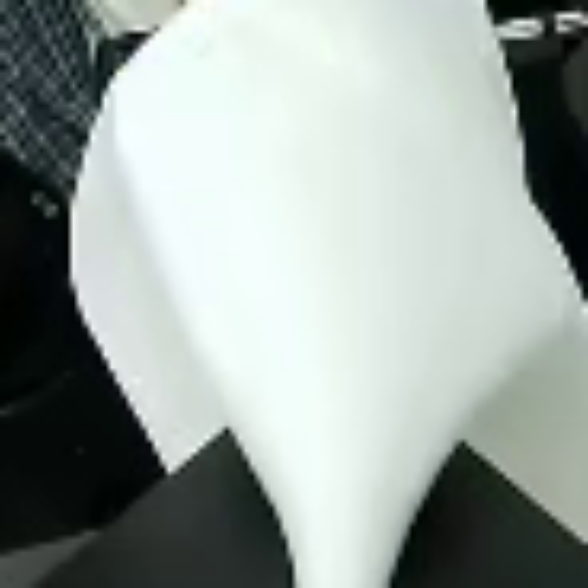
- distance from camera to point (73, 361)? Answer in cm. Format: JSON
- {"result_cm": 68.6}
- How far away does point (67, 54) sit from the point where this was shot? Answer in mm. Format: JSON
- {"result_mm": 1448}
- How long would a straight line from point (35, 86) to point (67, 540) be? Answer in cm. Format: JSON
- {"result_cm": 79.4}
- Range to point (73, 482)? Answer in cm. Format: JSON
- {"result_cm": 70.3}
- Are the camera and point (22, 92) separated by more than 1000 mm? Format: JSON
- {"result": true}
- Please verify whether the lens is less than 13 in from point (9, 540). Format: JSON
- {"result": false}
